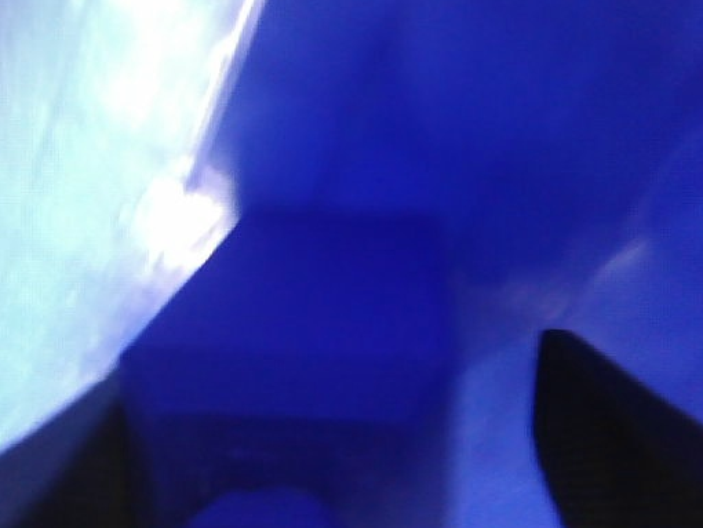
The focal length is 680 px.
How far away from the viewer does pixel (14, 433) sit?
19.0 cm
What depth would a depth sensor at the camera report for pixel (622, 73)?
14.8 cm
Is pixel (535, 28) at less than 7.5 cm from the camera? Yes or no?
no
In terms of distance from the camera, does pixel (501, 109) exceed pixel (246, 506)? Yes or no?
yes
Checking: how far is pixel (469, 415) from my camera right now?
17.5 cm
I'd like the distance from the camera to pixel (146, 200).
16.6 cm
